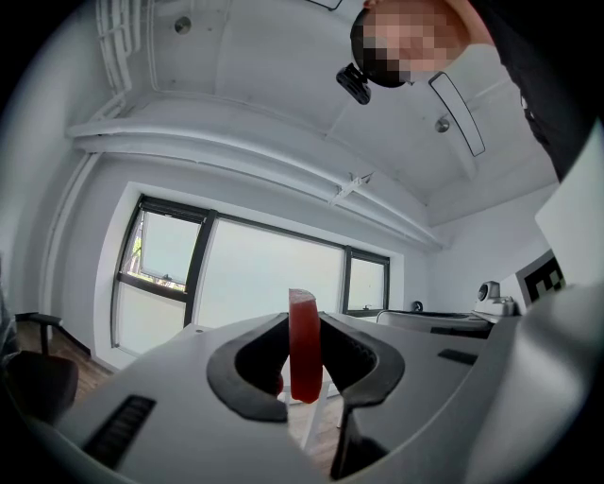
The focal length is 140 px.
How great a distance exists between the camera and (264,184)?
122.9cm

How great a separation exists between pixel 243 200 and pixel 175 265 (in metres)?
0.985

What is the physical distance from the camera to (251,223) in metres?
1.446

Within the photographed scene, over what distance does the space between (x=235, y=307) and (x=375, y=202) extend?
1.769m

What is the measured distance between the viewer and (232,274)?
4.347 ft

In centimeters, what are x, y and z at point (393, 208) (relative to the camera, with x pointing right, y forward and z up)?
(89.3, 125.1, 33.9)

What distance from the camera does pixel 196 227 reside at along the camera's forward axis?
129.6cm

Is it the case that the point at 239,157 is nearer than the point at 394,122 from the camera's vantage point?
Yes

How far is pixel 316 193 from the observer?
1.212m

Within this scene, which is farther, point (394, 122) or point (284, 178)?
point (394, 122)

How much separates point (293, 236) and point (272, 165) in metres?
0.827

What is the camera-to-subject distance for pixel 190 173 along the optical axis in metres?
1.015

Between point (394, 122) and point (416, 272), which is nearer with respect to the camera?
point (394, 122)

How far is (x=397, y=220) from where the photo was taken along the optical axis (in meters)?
1.506

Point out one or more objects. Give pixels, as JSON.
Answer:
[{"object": "meat", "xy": [305, 345]}]

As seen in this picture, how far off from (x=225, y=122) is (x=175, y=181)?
2.657 ft

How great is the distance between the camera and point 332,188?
3.882 feet

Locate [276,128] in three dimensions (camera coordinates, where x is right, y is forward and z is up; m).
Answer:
(-0.310, 1.386, 1.339)
